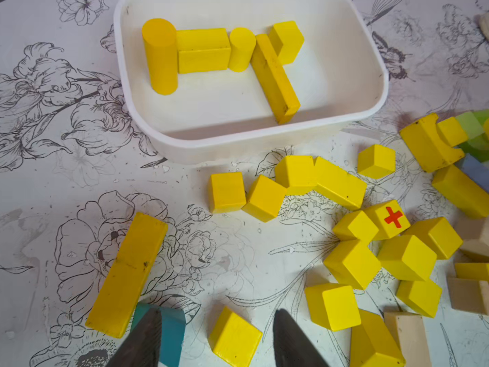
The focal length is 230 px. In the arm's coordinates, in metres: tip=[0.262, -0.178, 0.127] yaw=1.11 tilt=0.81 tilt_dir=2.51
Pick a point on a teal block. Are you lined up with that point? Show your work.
Teal block: at (174, 321)
Going straight down, the gripper lands at: (196, 297)
Error right in the image ≈ -0.018 m
Error up in the image ≈ -0.012 m
Image right, in the arm's axes = (cos(yaw), sin(yaw)) = (cos(1.11), sin(1.11)) = (0.445, 0.896)
Image up, in the arm's axes = (-sin(yaw), cos(yaw)) = (-0.896, 0.445)
Move = error right * image right + error up * image up = -0.018 * (0.445, 0.896) + (-0.012) * (-0.896, 0.445) = (0.003, -0.021) m
Goal = tip + move = (0.262, -0.178) + (0.003, -0.021) = (0.265, -0.199) m
Length of the move = sqrt(0.003^2 + (-0.021)^2) = 0.021 m
Lined up (within 0.02 m)? 0.021 >= 0.02, so no
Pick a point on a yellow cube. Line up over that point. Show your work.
Yellow cube: at (233, 339)
Going straight down, the gripper lands at: (196, 297)
Error right in the image ≈ 0.026 m
Error up in the image ≈ -0.026 m
Image right, in the arm's axes = (cos(yaw), sin(yaw)) = (cos(1.11), sin(1.11)) = (0.445, 0.896)
Image up, in the arm's axes = (-sin(yaw), cos(yaw)) = (-0.896, 0.445)
Move = error right * image right + error up * image up = 0.026 * (0.445, 0.896) + (-0.026) * (-0.896, 0.445) = (0.035, 0.012) m
Goal = tip + move = (0.262, -0.178) + (0.035, 0.012) = (0.297, -0.166) m
Length of the move = sqrt(0.035^2 + 0.012^2) = 0.037 m
Already lined up (within 0.02 m)? 0.037 >= 0.02, so no
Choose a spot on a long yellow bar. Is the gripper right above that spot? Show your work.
Long yellow bar: at (115, 303)
Going straight down, the gripper lands at: (196, 297)
Error right in the image ≈ -0.065 m
Error up in the image ≈ -0.002 m
Image right, in the arm's axes = (cos(yaw), sin(yaw)) = (cos(1.11), sin(1.11)) = (0.445, 0.896)
Image up, in the arm's axes = (-sin(yaw), cos(yaw)) = (-0.896, 0.445)
Move = error right * image right + error up * image up = -0.065 * (0.445, 0.896) + (-0.002) * (-0.896, 0.445) = (-0.027, -0.059) m
Goal = tip + move = (0.262, -0.178) + (-0.027, -0.059) = (0.235, -0.237) m
Length of the move = sqrt((-0.027)^2 + (-0.059)^2) = 0.065 m
Lined up (within 0.02 m)? 0.065 >= 0.02, so no
